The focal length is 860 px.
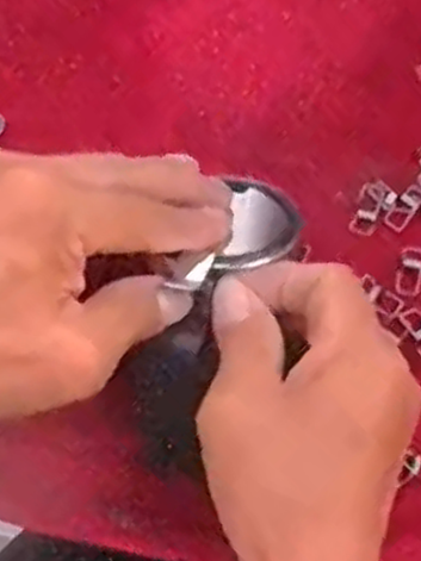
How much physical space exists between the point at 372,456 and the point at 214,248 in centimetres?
11.0

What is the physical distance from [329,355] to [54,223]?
0.103 meters

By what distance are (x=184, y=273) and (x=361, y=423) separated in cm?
9.8

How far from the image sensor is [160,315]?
327 mm

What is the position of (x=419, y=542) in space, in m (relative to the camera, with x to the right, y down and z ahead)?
(0.089, 0.111, 0.349)

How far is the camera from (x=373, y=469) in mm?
290

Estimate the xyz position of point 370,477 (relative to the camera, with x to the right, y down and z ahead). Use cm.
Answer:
(5.6, 6.8, 29.1)

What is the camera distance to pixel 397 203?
1.323 ft

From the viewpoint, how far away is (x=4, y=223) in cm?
28.7

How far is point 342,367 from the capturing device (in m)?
0.298

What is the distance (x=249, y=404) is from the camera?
0.301 meters

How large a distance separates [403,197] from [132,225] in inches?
5.73

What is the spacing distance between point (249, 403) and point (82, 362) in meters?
0.060

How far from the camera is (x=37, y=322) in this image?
283 millimetres

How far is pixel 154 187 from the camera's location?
334mm

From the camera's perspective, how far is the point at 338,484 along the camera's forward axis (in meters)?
0.277

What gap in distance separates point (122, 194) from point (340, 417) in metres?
0.110

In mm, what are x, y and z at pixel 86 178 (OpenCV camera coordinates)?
(-42, -34, 310)
